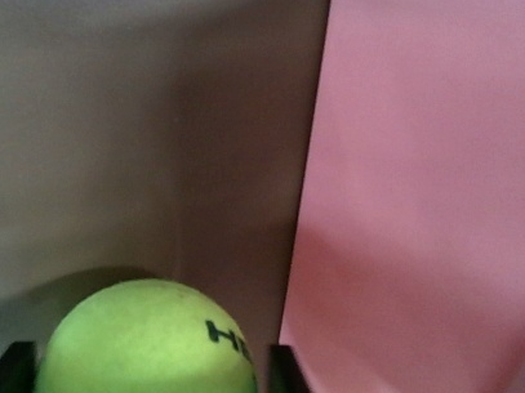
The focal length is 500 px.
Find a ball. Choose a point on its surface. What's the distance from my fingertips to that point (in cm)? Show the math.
Where the fingertips would meet: at (155, 364), depth: about 16.4 cm
Ball: at (147, 388), depth: about 12.3 cm
Ahead = object depth - fingertip depth = 12.3 - 16.4 = -4.1 cm
Right of the fingertips: about 0.1 cm
Down from the fingertips: about -0.9 cm
Total distance = sqrt(ahead^2 + right^2 + down^2) = sqrt((-4.1)^2 + 0.1^2 + (-0.9)^2) = 4.2 cm
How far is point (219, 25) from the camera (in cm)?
13.3
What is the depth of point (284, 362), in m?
0.140
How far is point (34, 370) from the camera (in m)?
0.158
